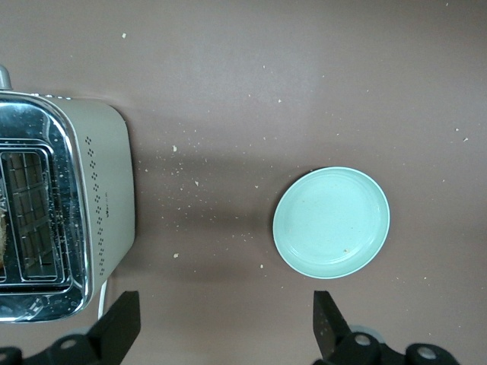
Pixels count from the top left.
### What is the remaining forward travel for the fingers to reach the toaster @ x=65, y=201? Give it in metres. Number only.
0.133

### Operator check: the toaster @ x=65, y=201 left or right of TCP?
left

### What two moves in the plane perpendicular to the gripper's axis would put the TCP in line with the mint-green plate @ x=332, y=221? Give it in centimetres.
right 15.9, down 3.0

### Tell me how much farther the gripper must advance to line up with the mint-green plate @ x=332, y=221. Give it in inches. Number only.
13.6

